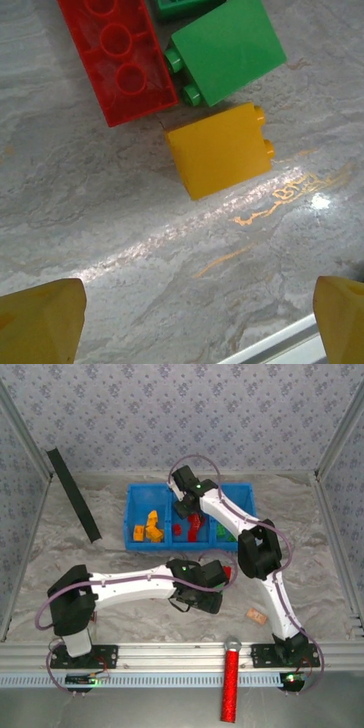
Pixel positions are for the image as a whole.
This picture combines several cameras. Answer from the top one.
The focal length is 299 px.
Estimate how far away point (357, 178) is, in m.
0.18
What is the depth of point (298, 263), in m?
0.18
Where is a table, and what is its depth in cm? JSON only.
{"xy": [62, 228], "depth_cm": 15.5}
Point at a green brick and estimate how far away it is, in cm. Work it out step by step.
Position in the image: (228, 49)
Edge pixels: (201, 17), (243, 86)
Span in pixels = √((243 - 201)² + (86 - 17)²) = 81 px
True span ≈ 3.1 cm
Depth = focal length × true span / span in pixels = 299 × 3.1 / 81 = 11.4 cm
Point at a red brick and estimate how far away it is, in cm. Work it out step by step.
Position in the image: (118, 57)
Edge pixels: (83, 64), (156, 38)
Span in pixels = √((156 - 83)² + (64 - 38)²) = 77 px
True span ≈ 3.1 cm
Depth = focal length × true span / span in pixels = 299 × 3.1 / 77 = 12.0 cm
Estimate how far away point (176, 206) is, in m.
0.16
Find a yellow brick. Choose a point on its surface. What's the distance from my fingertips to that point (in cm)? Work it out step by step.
Where the fingertips would meet: at (198, 294), depth ≈ 9.3 cm
Yellow brick: at (220, 150), depth ≈ 12.7 cm
Ahead = object depth - fingertip depth = 12.7 - 9.3 = 3.4 cm
Right of the fingertips ≈ 1.0 cm
Down from the fingertips ≈ -4.9 cm
Distance = √(ahead² + right² + down²) = √(3.4² + 1.0² + (-4.9)²) = 6.0 cm
